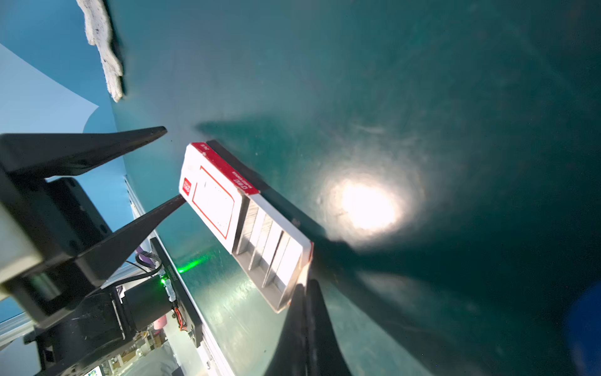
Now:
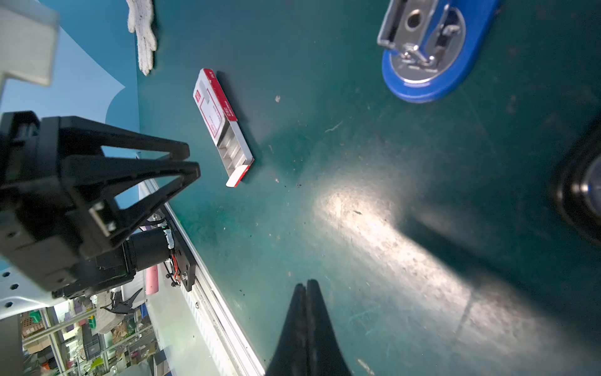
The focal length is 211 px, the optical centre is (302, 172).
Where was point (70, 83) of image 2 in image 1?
[30, 112]
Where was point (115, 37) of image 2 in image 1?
[74, 49]
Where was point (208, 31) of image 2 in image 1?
[181, 77]
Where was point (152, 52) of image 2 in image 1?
[118, 77]
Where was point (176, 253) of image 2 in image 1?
[179, 306]
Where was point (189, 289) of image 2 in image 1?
[197, 345]
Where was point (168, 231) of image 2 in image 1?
[167, 282]
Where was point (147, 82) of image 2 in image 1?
[121, 106]
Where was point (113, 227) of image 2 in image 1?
moved
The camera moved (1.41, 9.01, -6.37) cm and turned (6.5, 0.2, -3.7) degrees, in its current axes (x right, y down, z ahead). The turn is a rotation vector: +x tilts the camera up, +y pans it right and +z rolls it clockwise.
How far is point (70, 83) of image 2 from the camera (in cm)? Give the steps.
In image 1: (30, 112)
Lens distortion: small, but non-square pixels can throw off triangulation
Estimated depth ≈ 45.4 cm
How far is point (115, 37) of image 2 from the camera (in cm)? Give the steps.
In image 1: (74, 49)
Lens distortion: small, but non-square pixels can throw off triangulation
Estimated depth ≈ 46.9 cm
